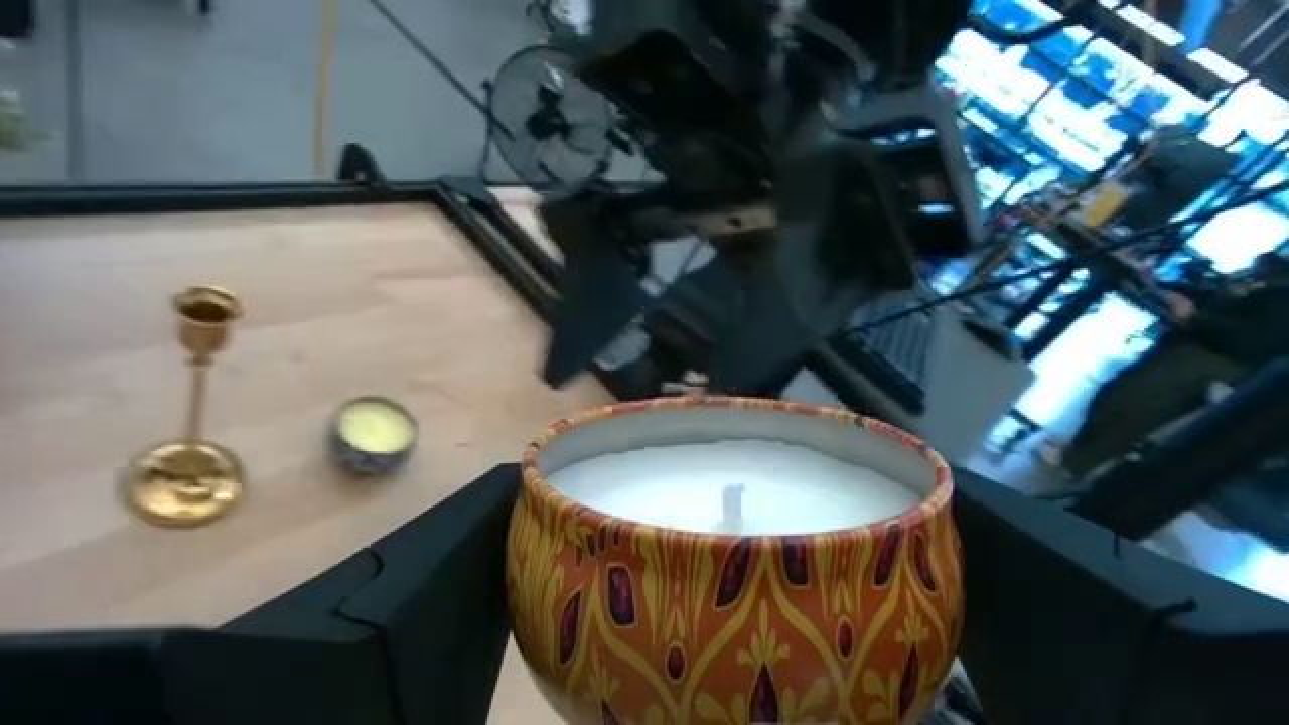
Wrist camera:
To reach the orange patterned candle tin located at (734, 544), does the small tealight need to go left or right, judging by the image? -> Right.
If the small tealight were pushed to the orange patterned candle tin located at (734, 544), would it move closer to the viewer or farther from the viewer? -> Closer.
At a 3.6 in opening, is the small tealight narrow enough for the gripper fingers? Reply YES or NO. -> YES.
